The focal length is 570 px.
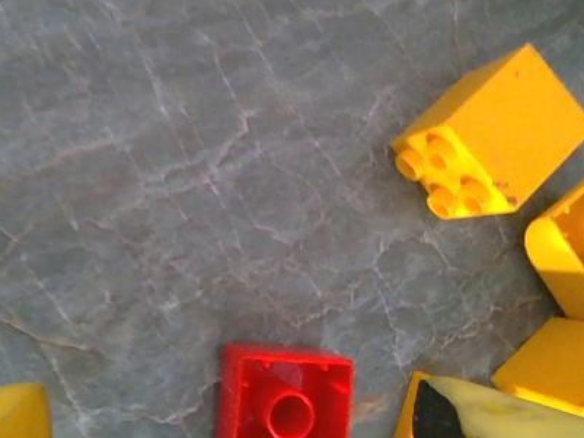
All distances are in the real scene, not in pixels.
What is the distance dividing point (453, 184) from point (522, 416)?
10.3 centimetres

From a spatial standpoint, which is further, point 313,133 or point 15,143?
point 313,133

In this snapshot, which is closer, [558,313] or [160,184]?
[160,184]

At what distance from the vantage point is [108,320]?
15.9 centimetres

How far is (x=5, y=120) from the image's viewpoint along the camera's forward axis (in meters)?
0.15

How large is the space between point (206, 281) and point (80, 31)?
0.273ft

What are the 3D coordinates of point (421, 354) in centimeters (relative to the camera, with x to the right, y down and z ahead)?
(4.0, 4.3, 18.9)

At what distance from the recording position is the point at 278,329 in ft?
0.57

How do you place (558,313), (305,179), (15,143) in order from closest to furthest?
(15,143), (305,179), (558,313)

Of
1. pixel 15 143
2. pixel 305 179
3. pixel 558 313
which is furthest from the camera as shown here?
pixel 558 313

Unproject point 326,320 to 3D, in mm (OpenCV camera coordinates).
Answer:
(10, 31, 180)

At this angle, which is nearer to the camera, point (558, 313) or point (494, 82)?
point (494, 82)

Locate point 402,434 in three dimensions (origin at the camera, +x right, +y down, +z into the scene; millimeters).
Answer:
(33, 65, 181)

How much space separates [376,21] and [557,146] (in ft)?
0.22

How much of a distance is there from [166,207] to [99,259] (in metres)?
0.03

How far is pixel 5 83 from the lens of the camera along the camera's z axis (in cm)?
15.4

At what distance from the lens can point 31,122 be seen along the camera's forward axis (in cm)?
15.5

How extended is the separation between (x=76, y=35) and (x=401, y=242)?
119mm

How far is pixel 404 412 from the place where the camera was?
18.5 centimetres

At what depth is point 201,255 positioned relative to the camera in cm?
16.9

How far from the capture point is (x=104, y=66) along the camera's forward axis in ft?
0.53

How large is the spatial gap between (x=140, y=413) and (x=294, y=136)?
95 mm

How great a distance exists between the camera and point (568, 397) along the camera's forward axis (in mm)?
167
